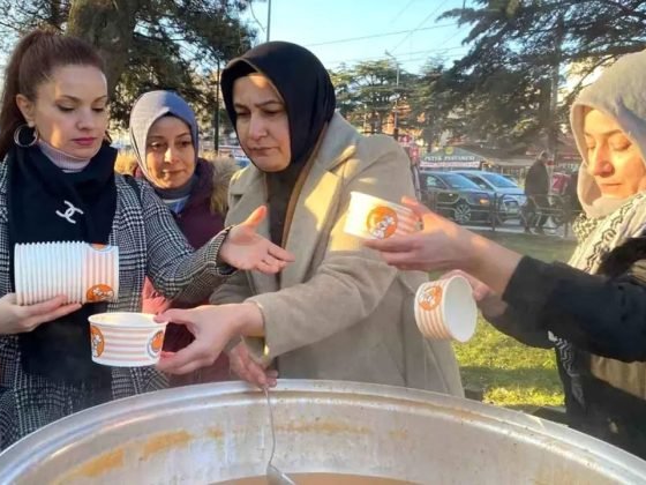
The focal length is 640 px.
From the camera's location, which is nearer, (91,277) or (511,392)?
(91,277)

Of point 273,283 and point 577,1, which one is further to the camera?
point 577,1

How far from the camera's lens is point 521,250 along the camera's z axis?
10.5 m

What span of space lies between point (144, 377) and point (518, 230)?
42.6 ft

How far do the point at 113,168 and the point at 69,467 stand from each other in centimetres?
90

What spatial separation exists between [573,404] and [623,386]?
20 cm

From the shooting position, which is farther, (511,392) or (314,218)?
(511,392)

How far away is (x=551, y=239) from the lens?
12.2 metres

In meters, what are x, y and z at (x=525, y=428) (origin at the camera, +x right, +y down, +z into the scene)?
(0.35, 0.32, 1.12)

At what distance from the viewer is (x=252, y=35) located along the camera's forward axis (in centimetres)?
1439

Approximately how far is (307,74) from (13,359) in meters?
1.00

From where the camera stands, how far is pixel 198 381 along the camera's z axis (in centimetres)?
200

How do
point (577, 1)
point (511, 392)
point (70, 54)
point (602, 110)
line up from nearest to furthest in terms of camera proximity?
point (602, 110) → point (70, 54) → point (511, 392) → point (577, 1)

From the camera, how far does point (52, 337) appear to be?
57.8 inches

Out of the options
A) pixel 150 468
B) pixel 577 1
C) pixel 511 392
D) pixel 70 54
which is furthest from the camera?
pixel 577 1

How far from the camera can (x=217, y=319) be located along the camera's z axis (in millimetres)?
1247

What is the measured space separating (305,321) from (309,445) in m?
0.25

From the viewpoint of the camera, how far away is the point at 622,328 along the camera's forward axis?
109cm

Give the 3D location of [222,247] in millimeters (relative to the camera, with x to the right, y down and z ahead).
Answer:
(-241, 12, 1511)

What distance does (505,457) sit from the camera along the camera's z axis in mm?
1132

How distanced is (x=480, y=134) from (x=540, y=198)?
10.5 ft

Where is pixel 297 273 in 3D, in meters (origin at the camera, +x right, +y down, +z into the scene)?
(-0.06, 0.07, 1.48)

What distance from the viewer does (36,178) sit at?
5.10ft
